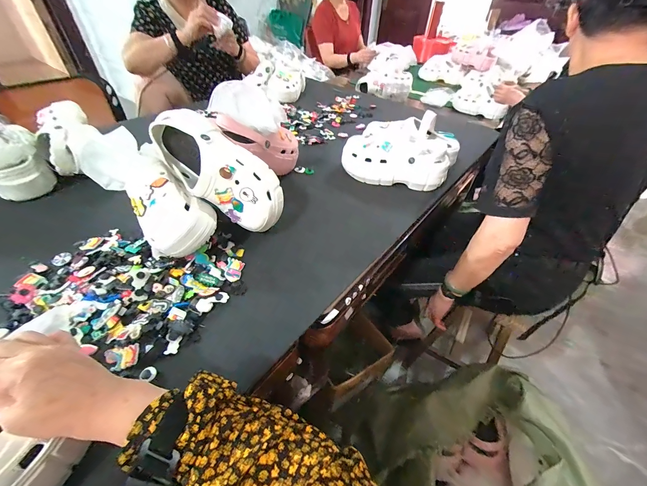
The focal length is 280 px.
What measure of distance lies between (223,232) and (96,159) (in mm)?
229

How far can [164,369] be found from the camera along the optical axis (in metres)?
0.371

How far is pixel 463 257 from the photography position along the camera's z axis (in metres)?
0.651

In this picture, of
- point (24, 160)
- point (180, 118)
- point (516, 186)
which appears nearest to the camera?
point (180, 118)

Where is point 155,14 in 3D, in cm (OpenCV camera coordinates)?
(-62.0, -84.4, 103.9)

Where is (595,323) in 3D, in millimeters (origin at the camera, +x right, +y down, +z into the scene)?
(1243, 367, 1288)

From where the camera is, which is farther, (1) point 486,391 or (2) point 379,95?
(2) point 379,95

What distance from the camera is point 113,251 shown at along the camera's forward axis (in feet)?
1.636

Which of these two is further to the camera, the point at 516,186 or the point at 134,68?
the point at 134,68

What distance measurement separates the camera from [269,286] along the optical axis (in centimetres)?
49.4

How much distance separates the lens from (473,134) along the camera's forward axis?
144.4cm

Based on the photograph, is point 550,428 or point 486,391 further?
point 486,391

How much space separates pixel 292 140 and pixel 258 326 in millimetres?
457

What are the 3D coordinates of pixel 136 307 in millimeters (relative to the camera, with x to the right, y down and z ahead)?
(-283, 97, 426)

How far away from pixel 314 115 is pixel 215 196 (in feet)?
2.214

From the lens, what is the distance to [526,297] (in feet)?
2.490

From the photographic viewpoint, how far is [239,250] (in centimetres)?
52.5

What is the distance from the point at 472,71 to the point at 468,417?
6.017 feet

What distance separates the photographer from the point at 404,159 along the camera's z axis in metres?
0.652

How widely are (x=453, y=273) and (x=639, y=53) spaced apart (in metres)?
0.523

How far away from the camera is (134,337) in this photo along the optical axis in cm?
39.1

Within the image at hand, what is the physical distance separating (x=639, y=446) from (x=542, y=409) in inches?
32.79

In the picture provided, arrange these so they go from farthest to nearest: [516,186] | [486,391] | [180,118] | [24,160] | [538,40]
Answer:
[538,40] → [486,391] → [24,160] → [516,186] → [180,118]
